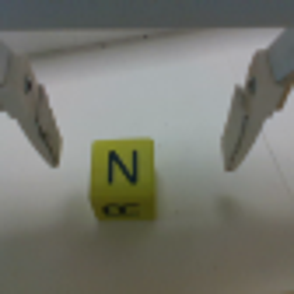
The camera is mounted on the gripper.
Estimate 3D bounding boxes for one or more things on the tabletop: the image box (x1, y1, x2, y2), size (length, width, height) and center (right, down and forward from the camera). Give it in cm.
1. yellow letter cube: [91, 140, 154, 220]; [3.5, 3.3, 3.3]; [-1.3, 2.0, 20.6] cm

